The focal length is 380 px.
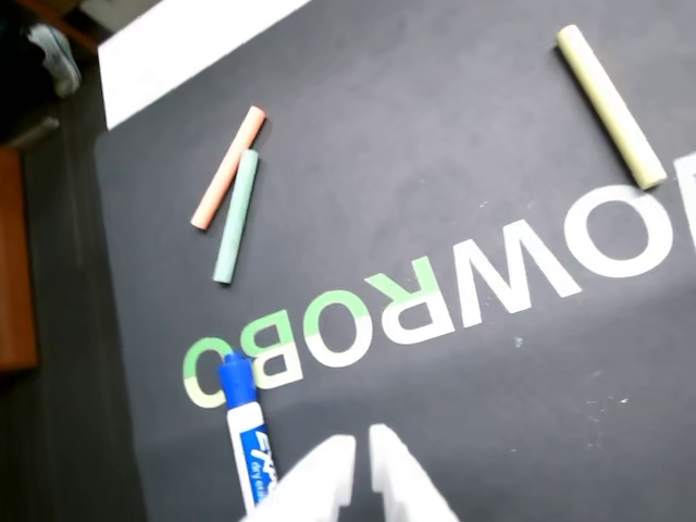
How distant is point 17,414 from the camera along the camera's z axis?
0.28 m

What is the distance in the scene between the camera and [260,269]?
22.0 centimetres

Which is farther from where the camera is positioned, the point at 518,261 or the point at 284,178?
the point at 284,178

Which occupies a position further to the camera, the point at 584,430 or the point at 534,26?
the point at 534,26

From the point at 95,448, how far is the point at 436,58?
0.32 meters

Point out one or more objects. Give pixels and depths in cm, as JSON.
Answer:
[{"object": "blue marker", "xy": [248, 435], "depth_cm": 18.9}]

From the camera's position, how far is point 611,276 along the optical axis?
0.16 metres

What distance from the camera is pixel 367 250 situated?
19.9 centimetres

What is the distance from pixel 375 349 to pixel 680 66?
7.32 inches

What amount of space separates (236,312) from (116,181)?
14.3cm

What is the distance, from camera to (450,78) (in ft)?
0.64

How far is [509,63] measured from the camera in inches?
7.35

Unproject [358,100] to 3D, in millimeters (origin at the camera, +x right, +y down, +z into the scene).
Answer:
(7, -93, 213)

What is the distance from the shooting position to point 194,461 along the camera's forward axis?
0.22 m

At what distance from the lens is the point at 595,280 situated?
161mm

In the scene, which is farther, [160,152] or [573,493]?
[160,152]

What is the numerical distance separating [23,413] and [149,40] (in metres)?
0.30

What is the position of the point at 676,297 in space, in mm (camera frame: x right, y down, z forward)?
(133, 13, 151)
